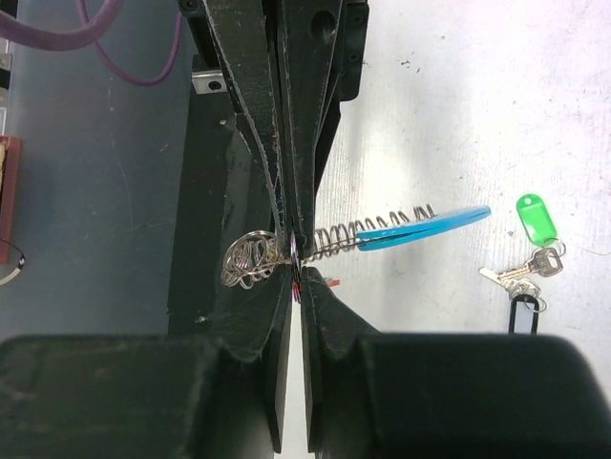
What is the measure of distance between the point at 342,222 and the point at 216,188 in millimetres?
165

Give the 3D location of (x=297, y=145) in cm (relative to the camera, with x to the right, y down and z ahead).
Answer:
(-0.2, -2.8, 13.0)

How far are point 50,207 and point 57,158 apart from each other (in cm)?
7.7

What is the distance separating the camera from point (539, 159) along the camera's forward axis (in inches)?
13.44

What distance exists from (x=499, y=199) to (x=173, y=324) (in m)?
0.40

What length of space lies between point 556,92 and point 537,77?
21 millimetres

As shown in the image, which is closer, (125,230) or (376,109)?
(376,109)

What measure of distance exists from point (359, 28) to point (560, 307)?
1.029 ft

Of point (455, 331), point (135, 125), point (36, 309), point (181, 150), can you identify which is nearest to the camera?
point (455, 331)

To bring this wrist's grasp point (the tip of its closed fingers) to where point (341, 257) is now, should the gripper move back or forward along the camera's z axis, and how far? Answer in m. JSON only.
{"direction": "forward", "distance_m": 0.257}

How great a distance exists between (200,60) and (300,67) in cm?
7.6

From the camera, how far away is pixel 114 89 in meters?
0.54

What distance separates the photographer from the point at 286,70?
122mm

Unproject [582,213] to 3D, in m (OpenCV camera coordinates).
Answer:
(0.246, -0.013, 0.328)

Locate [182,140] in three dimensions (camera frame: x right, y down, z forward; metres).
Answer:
(-0.156, -0.114, 0.485)

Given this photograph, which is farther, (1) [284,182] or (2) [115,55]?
(2) [115,55]

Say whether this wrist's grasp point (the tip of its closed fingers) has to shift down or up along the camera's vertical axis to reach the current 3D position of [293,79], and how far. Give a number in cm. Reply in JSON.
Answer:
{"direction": "up", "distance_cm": 6.7}

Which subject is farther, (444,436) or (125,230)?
(125,230)

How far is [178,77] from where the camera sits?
0.49 meters

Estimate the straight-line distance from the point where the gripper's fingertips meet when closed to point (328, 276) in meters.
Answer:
0.26

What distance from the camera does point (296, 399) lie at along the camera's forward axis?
416 millimetres

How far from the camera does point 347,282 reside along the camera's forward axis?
1.315 feet

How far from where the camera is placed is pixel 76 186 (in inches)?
21.76

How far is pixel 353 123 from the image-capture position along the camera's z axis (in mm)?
407

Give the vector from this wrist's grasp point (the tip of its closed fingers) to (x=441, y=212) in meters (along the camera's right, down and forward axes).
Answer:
(0.139, -0.034, 0.221)

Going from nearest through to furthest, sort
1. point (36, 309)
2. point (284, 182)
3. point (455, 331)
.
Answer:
point (284, 182) → point (455, 331) → point (36, 309)

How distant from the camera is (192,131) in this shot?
18.90 inches
